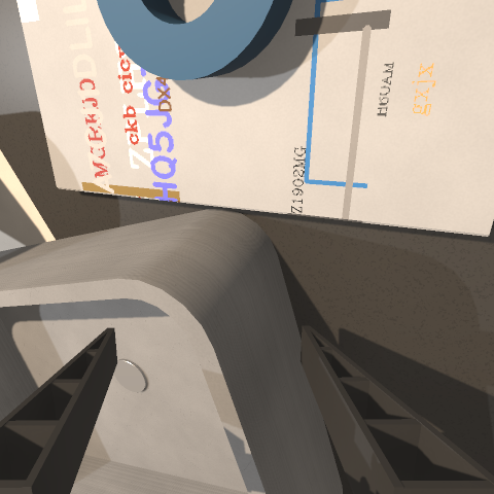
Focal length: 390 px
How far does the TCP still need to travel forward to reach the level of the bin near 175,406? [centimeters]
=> About 7.1 cm along the axis.
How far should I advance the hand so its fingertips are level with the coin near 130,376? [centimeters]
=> 8.0 cm along the approach axis.
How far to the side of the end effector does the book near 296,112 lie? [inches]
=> That's 1.2 in right.
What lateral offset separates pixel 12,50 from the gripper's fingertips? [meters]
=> For pixel 12,50: 0.099 m left.
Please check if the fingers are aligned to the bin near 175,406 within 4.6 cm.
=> no
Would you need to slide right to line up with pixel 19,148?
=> no
